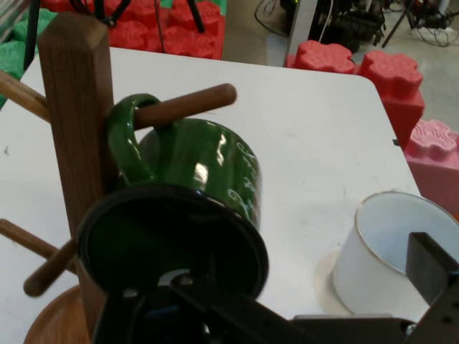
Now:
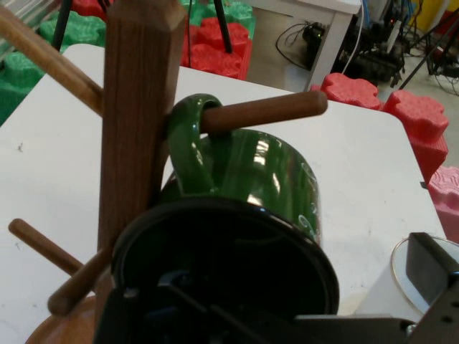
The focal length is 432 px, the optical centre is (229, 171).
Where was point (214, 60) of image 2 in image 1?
[187, 42]
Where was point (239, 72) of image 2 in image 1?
[213, 51]
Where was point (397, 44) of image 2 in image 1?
[375, 2]
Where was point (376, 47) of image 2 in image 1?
[354, 7]
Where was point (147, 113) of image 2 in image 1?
[86, 119]
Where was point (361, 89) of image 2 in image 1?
[334, 54]
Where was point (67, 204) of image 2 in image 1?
[55, 199]
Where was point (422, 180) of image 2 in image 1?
[395, 138]
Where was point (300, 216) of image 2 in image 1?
[230, 191]
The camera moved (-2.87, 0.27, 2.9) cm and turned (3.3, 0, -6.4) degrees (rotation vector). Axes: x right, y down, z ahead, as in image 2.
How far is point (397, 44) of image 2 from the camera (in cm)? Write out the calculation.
In image 1: (375, 2)
Lens distortion: small
Without the rotation = (375, 2) rotated by (-3.3, 0, 6.4) degrees = (388, 47)
Shift in x = 388 - 397 = -9 px, too small to triangulate
Depth by eye ≈ 208.5 cm
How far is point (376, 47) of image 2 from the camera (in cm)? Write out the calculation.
In image 1: (354, 7)
Lens distortion: small
Without the rotation = (354, 7) rotated by (-3.3, 0, 6.4) degrees = (367, 49)
Shift in x = 367 - 376 = -9 px, too small to triangulate
Depth by eye ≈ 204.5 cm
